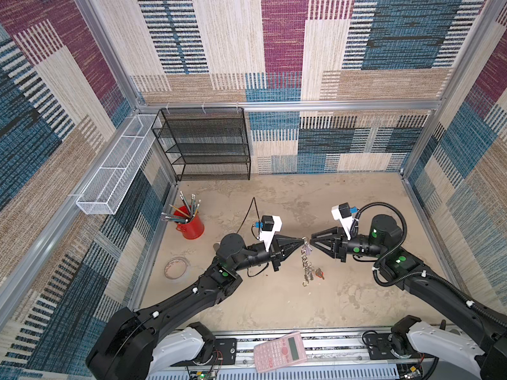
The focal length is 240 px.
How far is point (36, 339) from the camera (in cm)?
55.9
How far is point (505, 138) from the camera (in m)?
0.706
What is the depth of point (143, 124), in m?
0.939
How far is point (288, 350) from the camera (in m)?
0.740
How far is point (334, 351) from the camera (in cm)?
75.8
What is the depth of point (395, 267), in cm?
57.5
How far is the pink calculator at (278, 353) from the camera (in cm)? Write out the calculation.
Opposite edges: (254, 360), (302, 346)
True size ≈ 15.0 cm
Apparent size = √((302 - 254)² + (360 - 346)²) = 50 px
Distance = focal length · true size / apparent size = 240 · 15.0 / 50 = 72.0 cm
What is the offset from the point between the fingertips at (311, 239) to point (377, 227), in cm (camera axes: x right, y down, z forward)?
14.4, -4.8, -11.6
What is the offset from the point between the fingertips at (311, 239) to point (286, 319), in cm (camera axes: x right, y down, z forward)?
-6.9, 28.8, 11.7
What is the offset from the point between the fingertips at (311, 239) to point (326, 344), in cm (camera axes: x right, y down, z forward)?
6.1, 35.3, 8.6
